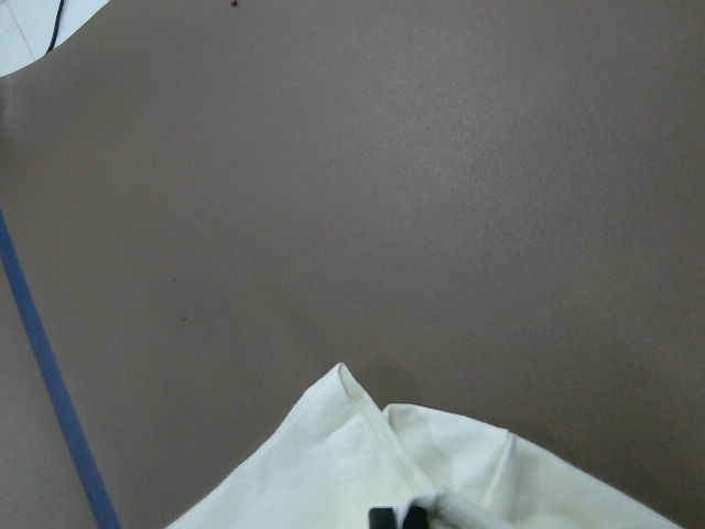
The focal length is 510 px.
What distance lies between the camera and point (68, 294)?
10.41 inches

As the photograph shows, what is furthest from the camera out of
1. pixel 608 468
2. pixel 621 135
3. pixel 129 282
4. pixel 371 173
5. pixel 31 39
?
pixel 31 39

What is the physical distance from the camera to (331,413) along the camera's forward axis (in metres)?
0.20

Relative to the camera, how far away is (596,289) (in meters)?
0.19

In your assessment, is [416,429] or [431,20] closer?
[416,429]

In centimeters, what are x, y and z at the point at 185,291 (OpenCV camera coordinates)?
(-8.0, 1.4, 24.3)

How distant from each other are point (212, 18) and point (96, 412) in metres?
0.22

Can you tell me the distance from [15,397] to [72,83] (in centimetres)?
18.6

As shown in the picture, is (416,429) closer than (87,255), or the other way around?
(416,429)

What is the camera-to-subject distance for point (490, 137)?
216 mm

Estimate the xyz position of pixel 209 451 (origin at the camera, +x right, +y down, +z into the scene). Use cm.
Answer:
(-6.1, 8.0, 21.6)

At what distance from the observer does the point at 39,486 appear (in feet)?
0.78

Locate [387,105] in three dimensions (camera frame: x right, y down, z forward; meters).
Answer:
(0.015, -0.073, 0.237)

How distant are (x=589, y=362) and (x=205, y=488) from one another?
16.0 centimetres

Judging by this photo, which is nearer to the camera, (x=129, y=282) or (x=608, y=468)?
(x=608, y=468)

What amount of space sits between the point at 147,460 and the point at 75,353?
0.228ft

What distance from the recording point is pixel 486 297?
198 millimetres

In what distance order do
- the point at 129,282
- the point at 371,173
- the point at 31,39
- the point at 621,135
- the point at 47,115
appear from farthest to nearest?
the point at 31,39 > the point at 47,115 > the point at 129,282 > the point at 371,173 > the point at 621,135

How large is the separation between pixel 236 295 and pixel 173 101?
0.401 feet

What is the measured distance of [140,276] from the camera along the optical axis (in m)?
0.25

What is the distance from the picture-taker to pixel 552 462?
170 millimetres

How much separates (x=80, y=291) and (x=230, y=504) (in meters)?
0.14

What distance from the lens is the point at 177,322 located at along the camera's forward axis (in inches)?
9.41
